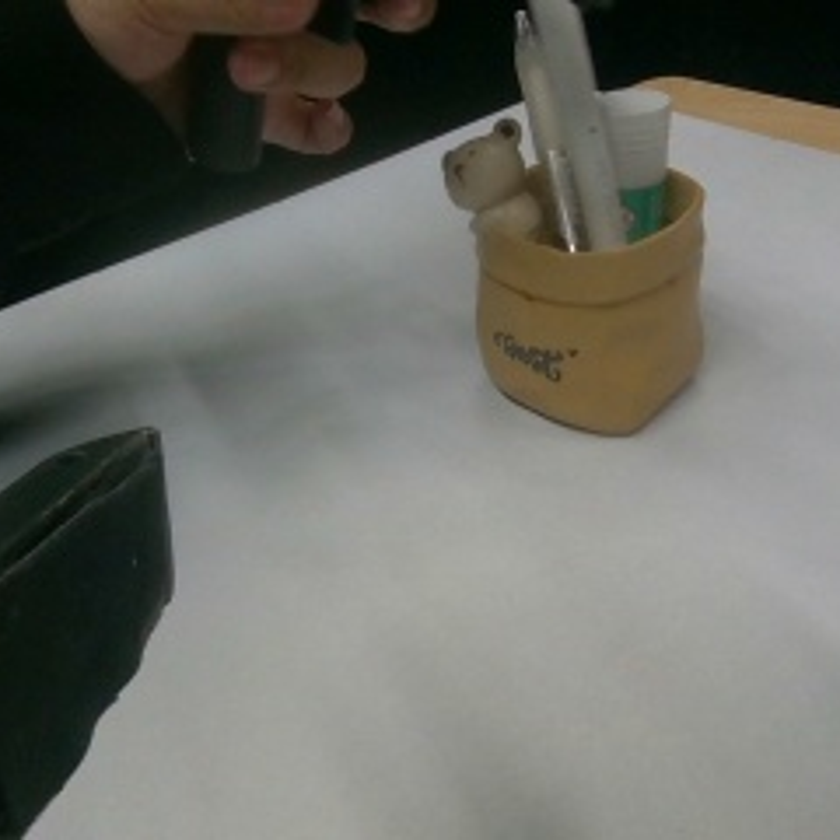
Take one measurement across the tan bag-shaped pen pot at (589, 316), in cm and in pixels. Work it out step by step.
Actual span ~ 7.7 cm
Opposite edges: (477, 302), (698, 302)
Apparent span = 698 - 477 = 221 px
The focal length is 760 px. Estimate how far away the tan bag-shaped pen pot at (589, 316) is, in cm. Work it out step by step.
Distance from the camera = focal length * actual span / apparent span = 760 * 7.7 / 221 = 26.5 cm
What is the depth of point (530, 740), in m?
0.197
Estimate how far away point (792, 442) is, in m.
0.259
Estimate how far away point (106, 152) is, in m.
0.258
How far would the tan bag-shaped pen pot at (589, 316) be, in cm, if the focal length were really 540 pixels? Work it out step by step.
Distance from the camera = focal length * actual span / apparent span = 540 * 7.7 / 221 = 18.8 cm
